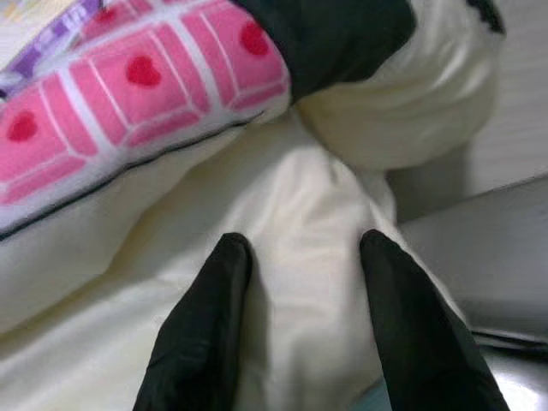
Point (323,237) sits 10.5 centimeters from the camera.
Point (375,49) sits 11.8 centimeters from the camera.
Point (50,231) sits 7.7 centimeters from the camera.
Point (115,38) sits 8.6 centimeters from the camera.
